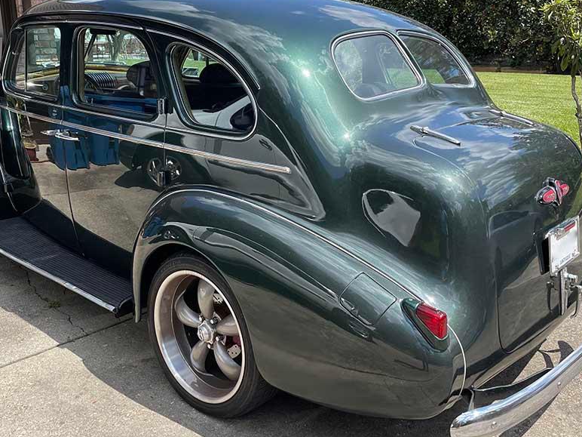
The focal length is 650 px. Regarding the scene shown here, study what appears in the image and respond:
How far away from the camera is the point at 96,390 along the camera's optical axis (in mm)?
3194

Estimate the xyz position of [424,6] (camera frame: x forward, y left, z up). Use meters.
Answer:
(24.19, -4.94, 7.84)

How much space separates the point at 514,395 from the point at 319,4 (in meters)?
2.16

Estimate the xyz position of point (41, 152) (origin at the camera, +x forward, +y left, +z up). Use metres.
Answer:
(4.06, 1.60, 0.42)

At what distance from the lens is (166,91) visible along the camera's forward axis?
3.24 meters

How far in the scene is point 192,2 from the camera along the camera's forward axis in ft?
10.8

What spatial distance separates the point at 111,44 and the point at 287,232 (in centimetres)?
176

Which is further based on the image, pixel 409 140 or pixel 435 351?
pixel 409 140

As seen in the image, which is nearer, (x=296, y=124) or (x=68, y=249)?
(x=296, y=124)

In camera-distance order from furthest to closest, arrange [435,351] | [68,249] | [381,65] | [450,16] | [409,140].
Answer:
1. [450,16]
2. [68,249]
3. [381,65]
4. [409,140]
5. [435,351]

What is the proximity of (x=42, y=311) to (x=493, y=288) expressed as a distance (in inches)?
109

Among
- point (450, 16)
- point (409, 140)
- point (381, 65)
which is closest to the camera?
point (409, 140)

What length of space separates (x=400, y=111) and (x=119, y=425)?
6.42 ft

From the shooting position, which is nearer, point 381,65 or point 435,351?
point 435,351

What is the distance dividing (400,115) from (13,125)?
2.68m

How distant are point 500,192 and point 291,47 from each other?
1124mm

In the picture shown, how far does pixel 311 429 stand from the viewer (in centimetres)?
297

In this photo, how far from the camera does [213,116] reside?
309 cm

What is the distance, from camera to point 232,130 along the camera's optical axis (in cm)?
297

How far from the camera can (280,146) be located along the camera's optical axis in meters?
2.79

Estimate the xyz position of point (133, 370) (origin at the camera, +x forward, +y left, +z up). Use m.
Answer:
(3.38, 0.83, -0.80)

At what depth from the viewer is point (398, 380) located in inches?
94.0

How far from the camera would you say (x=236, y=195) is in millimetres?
2897
